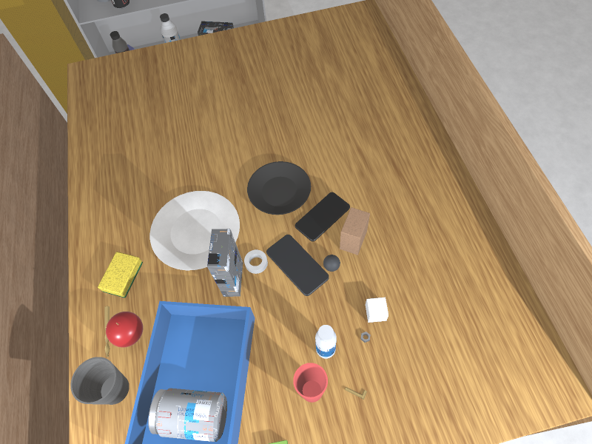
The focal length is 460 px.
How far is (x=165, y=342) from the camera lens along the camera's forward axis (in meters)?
1.022

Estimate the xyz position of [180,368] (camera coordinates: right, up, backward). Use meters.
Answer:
(-0.249, -0.317, -0.993)

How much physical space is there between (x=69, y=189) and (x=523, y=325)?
1182mm

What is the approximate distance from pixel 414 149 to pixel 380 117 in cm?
14.3

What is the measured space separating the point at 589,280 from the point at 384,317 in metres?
0.395

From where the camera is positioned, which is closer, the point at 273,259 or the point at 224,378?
the point at 224,378

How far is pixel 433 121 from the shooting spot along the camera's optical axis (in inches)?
51.01

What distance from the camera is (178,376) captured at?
985 millimetres

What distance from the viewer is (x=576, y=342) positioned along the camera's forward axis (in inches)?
36.76

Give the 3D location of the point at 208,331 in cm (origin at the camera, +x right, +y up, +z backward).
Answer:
(-19.7, -24.7, -103.0)

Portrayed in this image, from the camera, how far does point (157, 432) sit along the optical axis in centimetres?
87.3

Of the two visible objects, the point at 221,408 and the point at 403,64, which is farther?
the point at 403,64

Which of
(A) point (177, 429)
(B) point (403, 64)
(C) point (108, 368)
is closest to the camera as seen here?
(A) point (177, 429)

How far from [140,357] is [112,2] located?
114.2 cm

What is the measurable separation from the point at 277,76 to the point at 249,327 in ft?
2.649

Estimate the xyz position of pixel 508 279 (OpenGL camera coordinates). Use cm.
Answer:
(49.0, -13.2, -105.5)

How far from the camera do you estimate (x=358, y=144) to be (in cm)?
127.0

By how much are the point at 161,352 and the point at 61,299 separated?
49.9 centimetres

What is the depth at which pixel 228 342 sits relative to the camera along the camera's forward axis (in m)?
1.015

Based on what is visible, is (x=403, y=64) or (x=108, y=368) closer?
(x=108, y=368)

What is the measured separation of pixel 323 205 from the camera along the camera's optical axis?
1.170 meters

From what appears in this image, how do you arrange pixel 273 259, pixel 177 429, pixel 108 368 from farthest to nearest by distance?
pixel 273 259 → pixel 108 368 → pixel 177 429

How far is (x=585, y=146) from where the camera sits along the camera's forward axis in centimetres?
236.2
